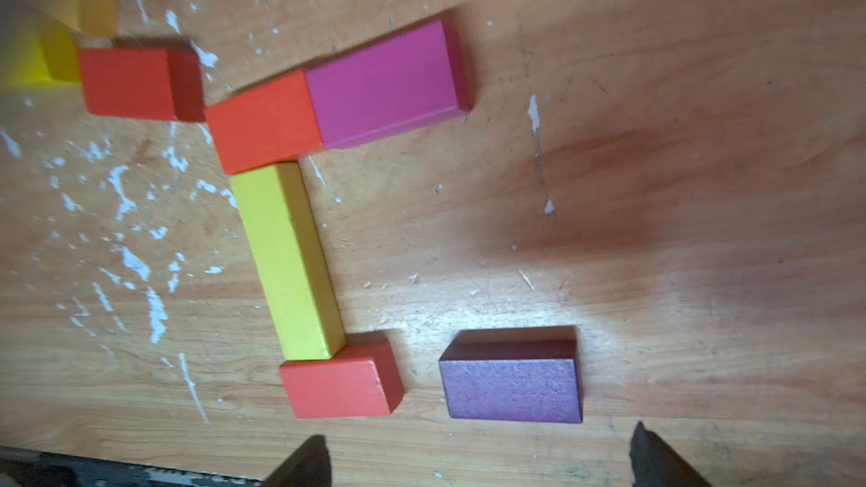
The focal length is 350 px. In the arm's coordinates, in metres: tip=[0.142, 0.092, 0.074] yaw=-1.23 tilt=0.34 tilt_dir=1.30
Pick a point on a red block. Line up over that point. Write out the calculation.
Red block: at (136, 82)
Where the gripper would land: (520, 353)
Offset right in the picture ≈ -0.182 m
Offset up in the picture ≈ 0.102 m
Picture right, in the arm's axes = (cos(yaw), sin(yaw)) = (cos(-1.23), sin(-1.23)) = (0.334, -0.942)
Picture up, in the arm's axes = (-sin(yaw), cos(yaw)) = (0.942, 0.334)
Move = offset right × picture right + offset up × picture up = -0.182 × (0.334, -0.942) + 0.102 × (0.942, 0.334) = (0.035, 0.206) m
New position = tip + move = (0.142, 0.092) + (0.035, 0.206) = (0.177, 0.298) m
Length of the move = √(0.035² + 0.206²) = 0.209 m
Lined up already (within 0.02 m)? 0.209 ≥ 0.02, so no
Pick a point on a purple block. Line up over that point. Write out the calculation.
Purple block: at (393, 89)
Where the gripper would land: (520, 353)
Offset right in the picture ≈ -0.050 m
Offset up in the picture ≈ 0.094 m
Picture right, in the arm's axes = (cos(yaw), sin(yaw)) = (cos(-1.23), sin(-1.23)) = (0.334, -0.942)
Picture up, in the arm's axes = (-sin(yaw), cos(yaw)) = (0.942, 0.334)
Move = offset right × picture right + offset up × picture up = -0.050 × (0.334, -0.942) + 0.094 × (0.942, 0.334) = (0.072, 0.078) m
New position = tip + move = (0.142, 0.092) + (0.072, 0.078) = (0.214, 0.170) m
Length of the move = √(0.072² + 0.078²) = 0.106 m
Lined up already (within 0.02 m)? 0.106 ≥ 0.02, so no
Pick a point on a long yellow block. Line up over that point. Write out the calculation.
Long yellow block: at (271, 197)
Where the gripper would land: (520, 353)
Offset right in the picture ≈ -0.115 m
Offset up in the picture ≈ 0.055 m
Picture right, in the arm's axes = (cos(yaw), sin(yaw)) = (cos(-1.23), sin(-1.23)) = (0.334, -0.942)
Picture up, in the arm's axes = (-sin(yaw), cos(yaw)) = (0.942, 0.334)
Move = offset right × picture right + offset up × picture up = -0.115 × (0.334, -0.942) + 0.055 × (0.942, 0.334) = (0.013, 0.127) m
New position = tip + move = (0.142, 0.092) + (0.013, 0.127) = (0.155, 0.219) m
Length of the move = √(0.013² + 0.127²) = 0.128 m
Lined up already (within 0.02 m)? 0.128 ≥ 0.02, so no
